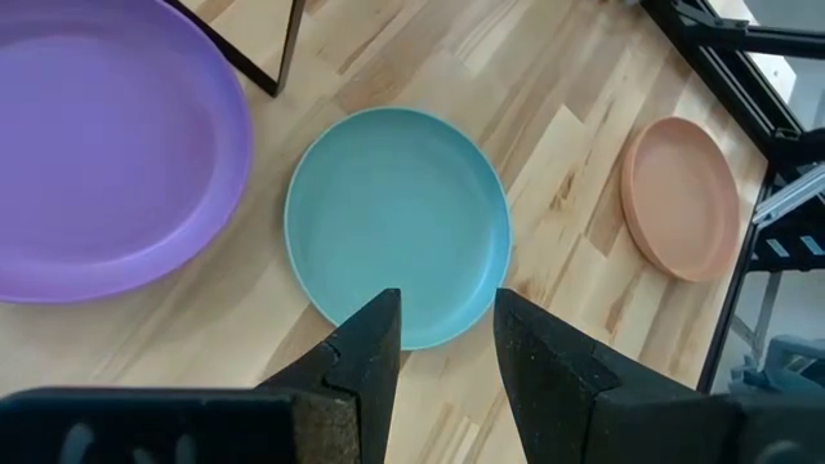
the purple plate located at (126, 128) lateral displacement relative to the gripper - 19.5 centimeters to the left.
lateral move to align with the teal plate located at (396, 218) - 2.6 centimeters to the left.
fingers to the purple plate located at (126, 128) forward along the gripper's pointing direction - 17.5 centimeters.
the teal plate located at (396, 218) forward offset from fingertips along the tool axis - 22.4 centimeters.
